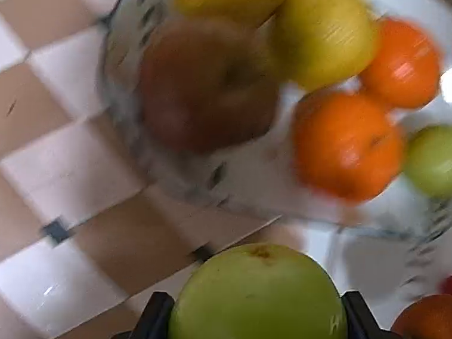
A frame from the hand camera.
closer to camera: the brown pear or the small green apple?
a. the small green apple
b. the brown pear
b. the brown pear
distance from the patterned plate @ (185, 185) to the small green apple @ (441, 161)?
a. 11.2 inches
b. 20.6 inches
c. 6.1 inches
c. 6.1 inches
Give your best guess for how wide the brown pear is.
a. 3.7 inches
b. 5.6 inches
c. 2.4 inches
c. 2.4 inches
